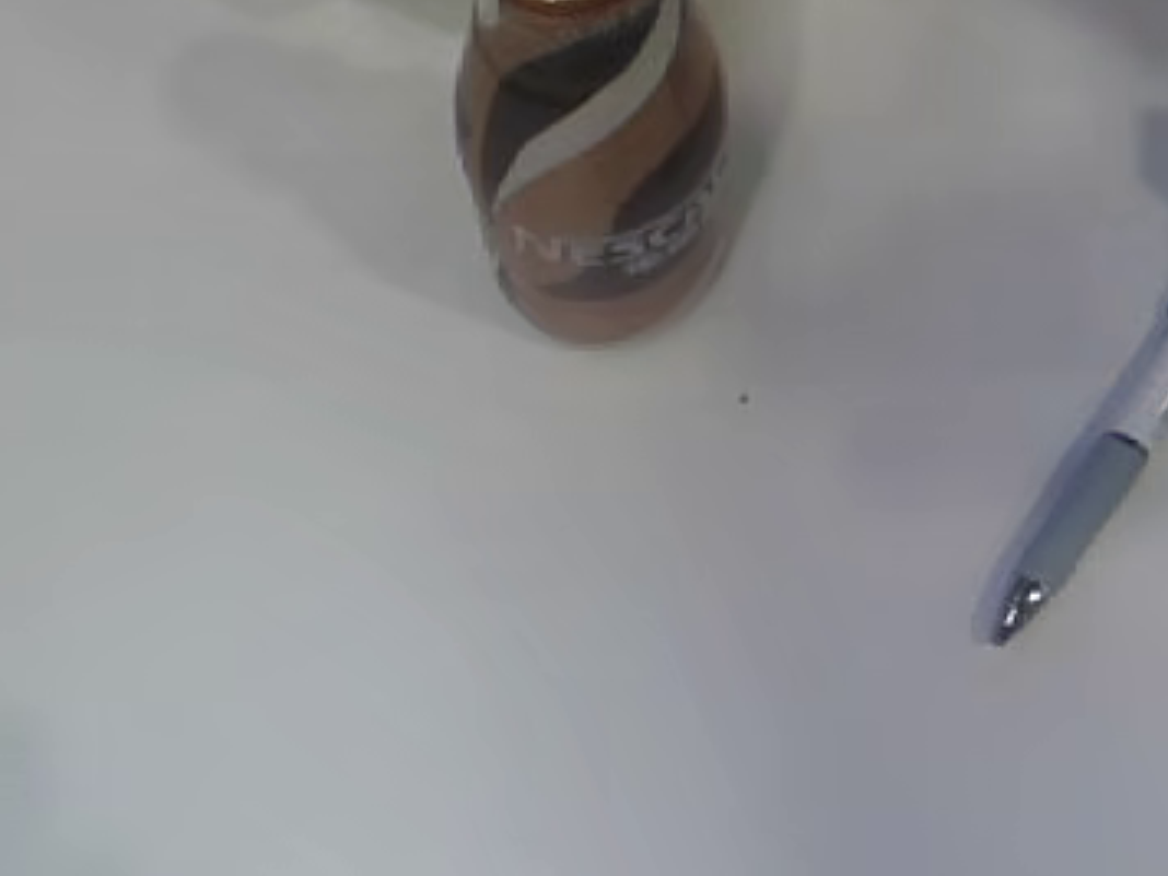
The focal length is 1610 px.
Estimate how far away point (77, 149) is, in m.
0.437
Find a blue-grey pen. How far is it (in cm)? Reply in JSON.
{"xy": [1153, 392], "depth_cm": 37.4}
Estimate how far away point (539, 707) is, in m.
0.386
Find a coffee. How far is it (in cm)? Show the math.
Position in the image: (595, 139)
Edge pixels: (453, 105), (726, 98)
Span in the image = √((726 - 453)² + (105 - 98)²) = 273 px
True span ≈ 5.5 cm
Depth = focal length · true span / span in the image = 1610 · 5.5 / 273 = 32.4 cm
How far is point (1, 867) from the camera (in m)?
0.397
